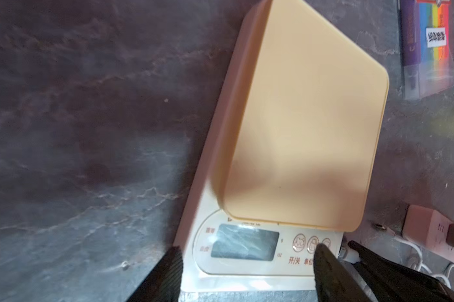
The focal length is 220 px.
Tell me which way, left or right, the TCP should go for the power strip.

Going by the photo, right.

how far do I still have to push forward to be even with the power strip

Something like 117 mm.

